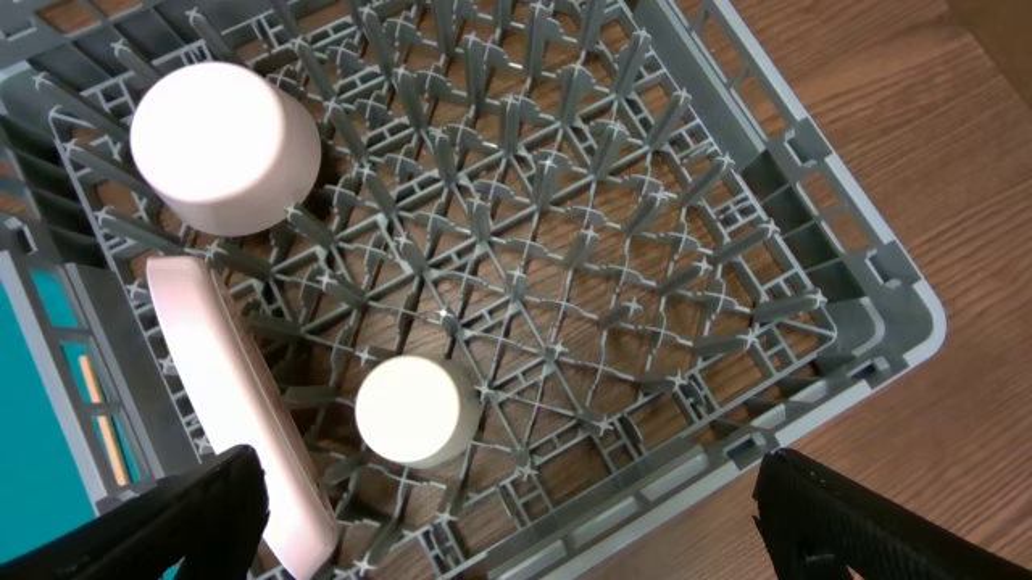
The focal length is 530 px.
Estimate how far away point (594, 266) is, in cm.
40.4
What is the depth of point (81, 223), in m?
0.40
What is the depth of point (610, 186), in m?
0.42
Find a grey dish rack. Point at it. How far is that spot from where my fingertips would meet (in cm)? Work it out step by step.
Where the fingertips would meet: at (510, 479), depth ≈ 9.5 cm
Grey dish rack: at (610, 223), depth ≈ 40.7 cm
Forward = object depth - fingertip depth = 40.7 - 9.5 = 31.2 cm
Right of the fingertips ≈ 7.7 cm
Down from the fingertips ≈ -8.5 cm
Total distance = √(forward² + right² + down²) = √(31.2² + 7.7² + (-8.5)²) = 33.2 cm
